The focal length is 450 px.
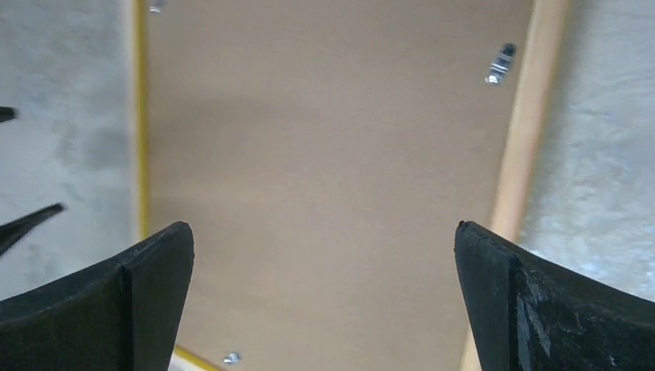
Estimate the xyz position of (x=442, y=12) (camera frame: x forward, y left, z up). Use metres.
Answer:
(0.264, -0.069, 0.103)

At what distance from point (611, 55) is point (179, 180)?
338 mm

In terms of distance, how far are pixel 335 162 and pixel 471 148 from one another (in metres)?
0.096

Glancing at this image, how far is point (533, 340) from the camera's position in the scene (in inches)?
3.68

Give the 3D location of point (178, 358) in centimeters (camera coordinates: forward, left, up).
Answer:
(45.7, 15.4, -17.8)

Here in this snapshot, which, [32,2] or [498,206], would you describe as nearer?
[498,206]

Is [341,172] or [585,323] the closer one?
[585,323]

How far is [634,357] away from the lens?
0.063m

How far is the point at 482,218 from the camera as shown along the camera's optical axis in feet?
0.909

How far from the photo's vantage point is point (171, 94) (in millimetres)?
389

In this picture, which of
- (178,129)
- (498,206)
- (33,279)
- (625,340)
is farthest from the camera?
(33,279)

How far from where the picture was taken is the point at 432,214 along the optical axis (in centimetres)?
29.3

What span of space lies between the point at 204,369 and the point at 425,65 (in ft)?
1.170

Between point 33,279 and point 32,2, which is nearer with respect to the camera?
point 32,2

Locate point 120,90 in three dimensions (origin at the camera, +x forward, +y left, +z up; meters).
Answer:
(0.423, 0.198, 0.090)

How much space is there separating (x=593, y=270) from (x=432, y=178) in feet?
0.346

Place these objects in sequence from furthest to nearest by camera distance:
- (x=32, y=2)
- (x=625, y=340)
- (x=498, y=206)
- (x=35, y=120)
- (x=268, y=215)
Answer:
(x=35, y=120)
(x=32, y=2)
(x=268, y=215)
(x=498, y=206)
(x=625, y=340)

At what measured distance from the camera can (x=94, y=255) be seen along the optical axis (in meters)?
0.500

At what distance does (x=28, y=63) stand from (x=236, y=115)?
0.304 metres

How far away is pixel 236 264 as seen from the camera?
0.386 metres

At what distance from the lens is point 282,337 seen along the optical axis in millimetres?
377

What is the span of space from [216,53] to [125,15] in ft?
0.375

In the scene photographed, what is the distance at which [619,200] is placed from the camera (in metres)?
0.238
